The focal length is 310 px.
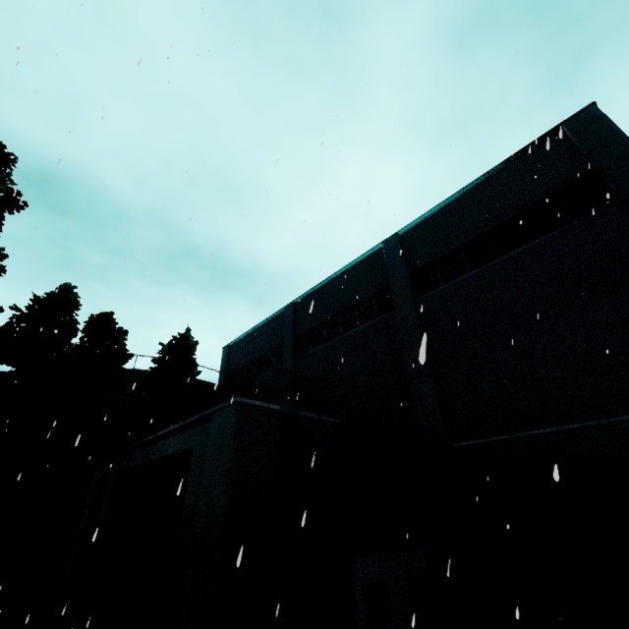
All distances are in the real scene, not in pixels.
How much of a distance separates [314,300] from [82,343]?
1208 cm

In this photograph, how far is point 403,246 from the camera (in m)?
15.4

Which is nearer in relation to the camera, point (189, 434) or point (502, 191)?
point (189, 434)

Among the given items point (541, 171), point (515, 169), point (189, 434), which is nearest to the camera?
point (189, 434)

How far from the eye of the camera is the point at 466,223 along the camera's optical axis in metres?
13.2

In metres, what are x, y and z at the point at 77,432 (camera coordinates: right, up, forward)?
(-9.24, -4.61, 12.25)

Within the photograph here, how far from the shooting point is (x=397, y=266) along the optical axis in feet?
48.8

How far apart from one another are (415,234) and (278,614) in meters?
14.3

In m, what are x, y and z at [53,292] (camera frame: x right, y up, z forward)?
(-13.11, 1.11, 15.80)

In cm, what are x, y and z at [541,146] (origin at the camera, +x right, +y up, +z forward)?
(862, 638, 1197)

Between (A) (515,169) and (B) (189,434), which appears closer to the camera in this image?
(B) (189,434)

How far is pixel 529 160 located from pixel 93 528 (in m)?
19.6

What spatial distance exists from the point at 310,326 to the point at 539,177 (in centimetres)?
1246

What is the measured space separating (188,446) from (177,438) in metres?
0.73

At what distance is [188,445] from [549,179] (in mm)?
14301

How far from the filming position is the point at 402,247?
50.0ft

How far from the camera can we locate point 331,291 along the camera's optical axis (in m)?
18.3

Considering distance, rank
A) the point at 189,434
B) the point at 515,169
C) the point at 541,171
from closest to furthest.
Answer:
the point at 189,434 < the point at 541,171 < the point at 515,169

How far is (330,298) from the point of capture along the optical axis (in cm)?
1811

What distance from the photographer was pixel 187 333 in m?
17.0

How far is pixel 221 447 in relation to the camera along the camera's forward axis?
5.45 m

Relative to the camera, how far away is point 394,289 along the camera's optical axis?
1452cm
